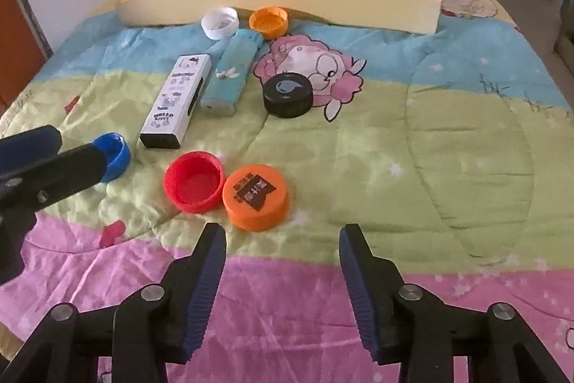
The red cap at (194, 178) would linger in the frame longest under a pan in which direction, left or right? Left.
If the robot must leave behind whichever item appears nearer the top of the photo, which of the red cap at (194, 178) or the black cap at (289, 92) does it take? The red cap.
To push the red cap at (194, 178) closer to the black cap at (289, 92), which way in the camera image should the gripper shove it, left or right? Right.
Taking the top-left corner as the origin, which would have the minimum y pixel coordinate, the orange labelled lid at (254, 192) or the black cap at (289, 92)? The black cap.
